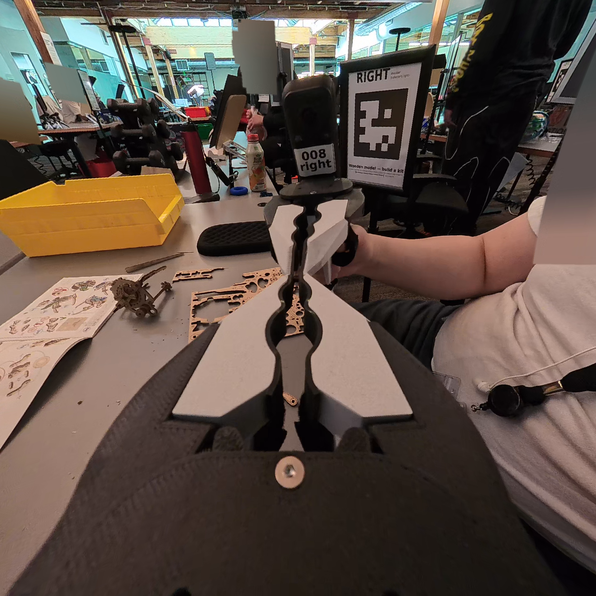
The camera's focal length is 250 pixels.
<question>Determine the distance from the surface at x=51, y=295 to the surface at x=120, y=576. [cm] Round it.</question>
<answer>about 52 cm</answer>
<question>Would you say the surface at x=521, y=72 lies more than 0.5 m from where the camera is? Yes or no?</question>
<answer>yes</answer>
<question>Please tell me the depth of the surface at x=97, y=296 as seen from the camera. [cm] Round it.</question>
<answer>about 40 cm</answer>
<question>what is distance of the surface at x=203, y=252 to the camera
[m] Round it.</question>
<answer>about 0.50 m</answer>
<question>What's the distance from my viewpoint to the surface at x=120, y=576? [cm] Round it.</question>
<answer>about 4 cm</answer>
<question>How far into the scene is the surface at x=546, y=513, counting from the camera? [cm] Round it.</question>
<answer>about 23 cm</answer>
